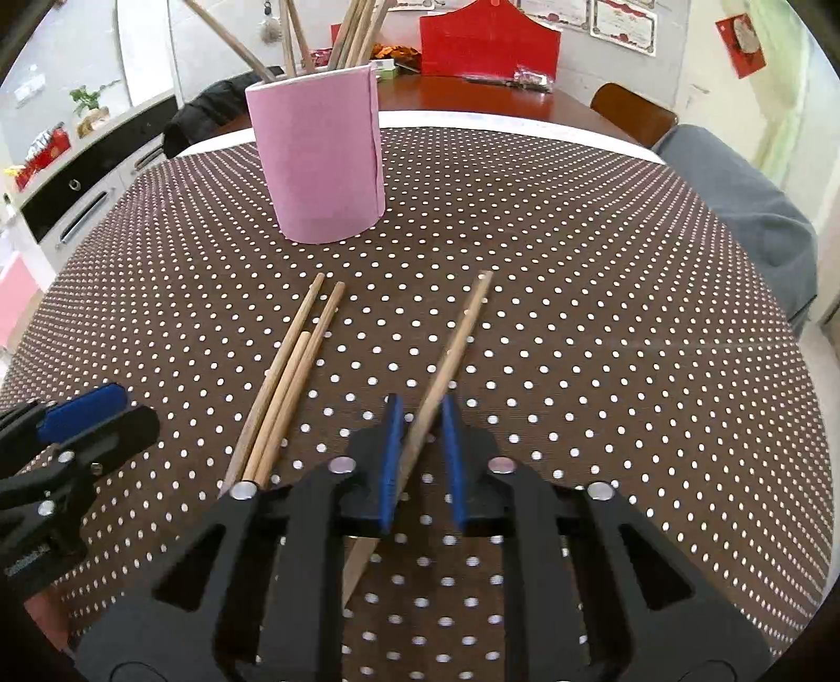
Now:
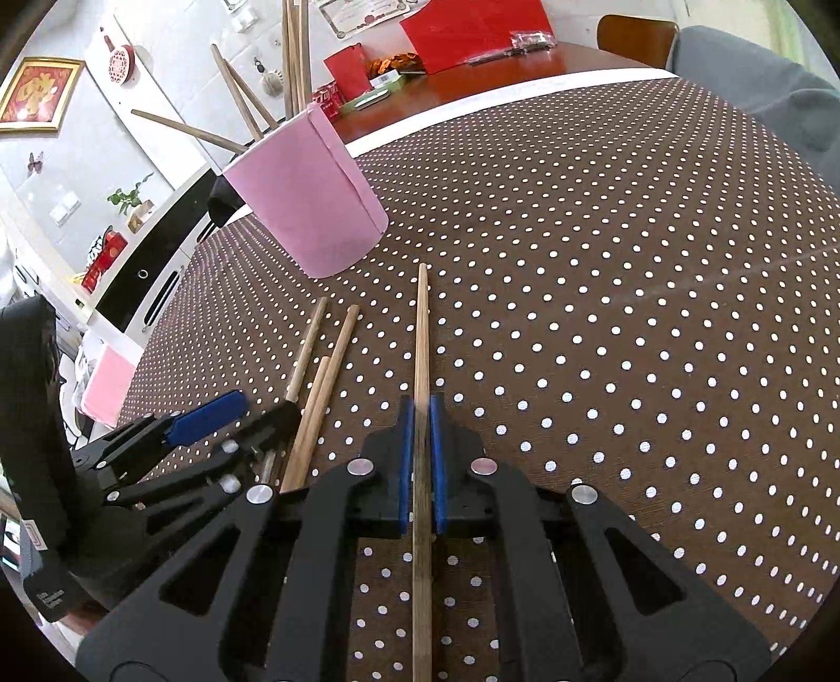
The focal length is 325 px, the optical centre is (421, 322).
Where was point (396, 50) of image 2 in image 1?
[401, 41]
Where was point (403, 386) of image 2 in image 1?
[410, 382]
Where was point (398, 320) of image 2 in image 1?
[402, 312]
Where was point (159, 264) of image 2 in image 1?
[92, 179]
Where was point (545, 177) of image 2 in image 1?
[547, 217]
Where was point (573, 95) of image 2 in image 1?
[571, 149]
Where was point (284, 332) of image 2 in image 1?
[252, 291]
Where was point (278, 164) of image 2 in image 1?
[322, 107]
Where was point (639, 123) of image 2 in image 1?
[629, 196]
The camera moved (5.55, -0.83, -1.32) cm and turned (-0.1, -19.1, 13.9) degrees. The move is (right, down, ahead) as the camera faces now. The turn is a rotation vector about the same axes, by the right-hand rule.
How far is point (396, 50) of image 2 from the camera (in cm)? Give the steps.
In image 1: (401, 41)
Lens distortion: too large to triangulate
Depth: about 83.0 cm
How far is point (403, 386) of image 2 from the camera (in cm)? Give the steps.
In image 1: (410, 382)
Lens distortion: small
With the camera's turn undone = (410, 382) rotated by (0.1, 19.1, -13.9) degrees = (536, 372)
Shift in x = 536 - 403 = 133 px
Pixels from centre = 536 - 421 = 115 px
Depth = (focal length * move right - pixels from centre * move ahead) / shift = (325 * 5.55 - 115 * (-1.32)) / 133 = (1803.75 - (-151.8)) / 133 = 1955.55 / 133 = 14.7 cm
